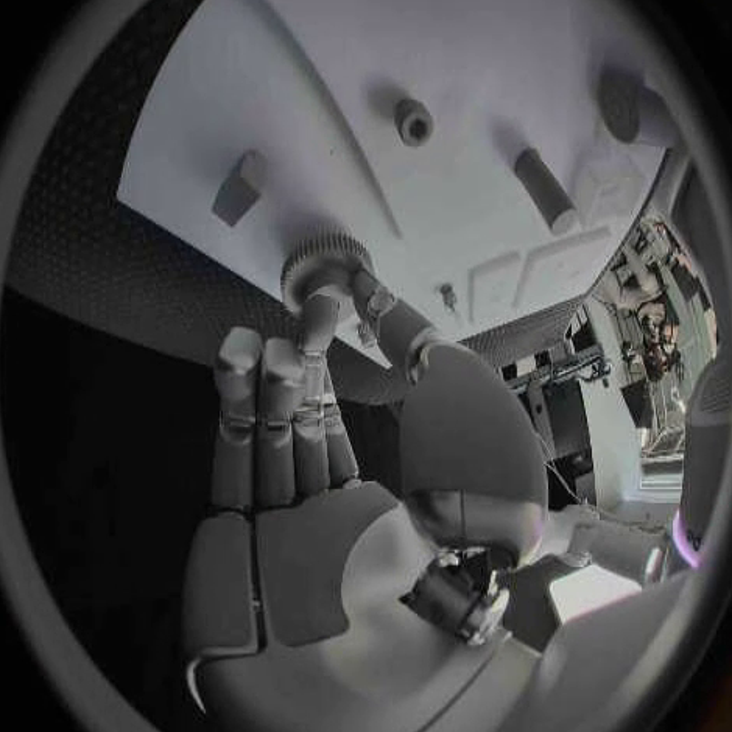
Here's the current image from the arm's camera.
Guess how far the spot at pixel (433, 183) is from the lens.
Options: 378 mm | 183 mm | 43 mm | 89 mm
89 mm
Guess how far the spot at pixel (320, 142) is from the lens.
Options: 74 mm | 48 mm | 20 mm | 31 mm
74 mm
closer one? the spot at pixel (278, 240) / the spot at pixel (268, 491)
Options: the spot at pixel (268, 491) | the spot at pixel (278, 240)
the spot at pixel (268, 491)
